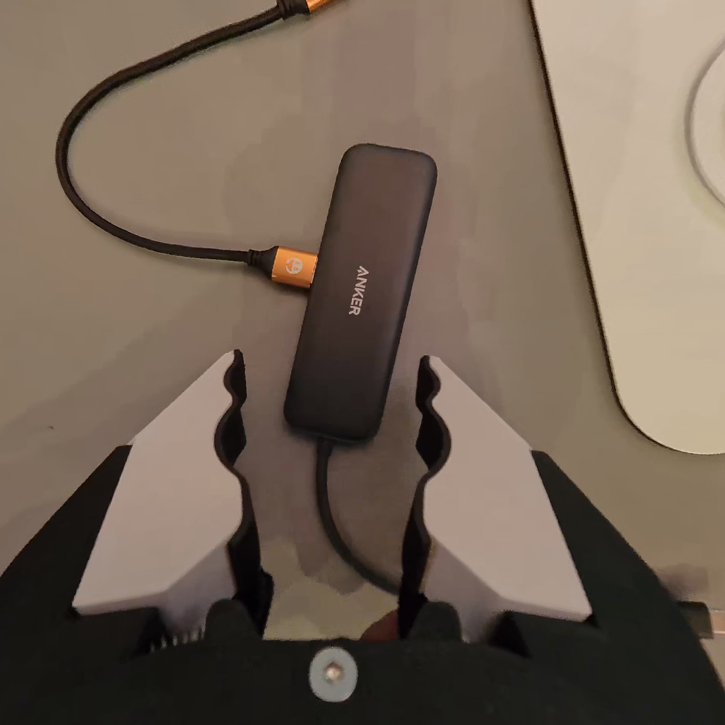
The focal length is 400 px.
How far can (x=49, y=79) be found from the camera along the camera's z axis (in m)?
0.194

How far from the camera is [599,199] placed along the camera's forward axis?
0.174m

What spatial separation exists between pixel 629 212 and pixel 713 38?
7.3 cm

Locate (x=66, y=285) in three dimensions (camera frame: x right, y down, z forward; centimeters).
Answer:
(-14.0, -3.5, 18.2)

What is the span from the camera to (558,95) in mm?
180

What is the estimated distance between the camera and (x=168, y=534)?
66mm

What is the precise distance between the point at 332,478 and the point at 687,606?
13.7cm

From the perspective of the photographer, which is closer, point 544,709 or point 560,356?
point 544,709

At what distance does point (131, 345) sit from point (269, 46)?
148 millimetres

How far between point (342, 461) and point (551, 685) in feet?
0.412

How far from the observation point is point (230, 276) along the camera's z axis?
180 mm

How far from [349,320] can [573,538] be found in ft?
0.369

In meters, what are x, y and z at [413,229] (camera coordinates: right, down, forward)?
(0.018, -0.052, 0.169)

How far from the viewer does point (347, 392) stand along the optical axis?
161 millimetres

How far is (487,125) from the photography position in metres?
0.184

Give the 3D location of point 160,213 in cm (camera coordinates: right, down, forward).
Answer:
(-9.4, -6.7, 18.5)

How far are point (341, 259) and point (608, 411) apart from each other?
123 millimetres

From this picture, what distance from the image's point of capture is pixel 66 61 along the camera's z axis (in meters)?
0.195

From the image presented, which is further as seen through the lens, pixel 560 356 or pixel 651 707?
pixel 560 356

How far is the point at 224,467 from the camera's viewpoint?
0.265ft
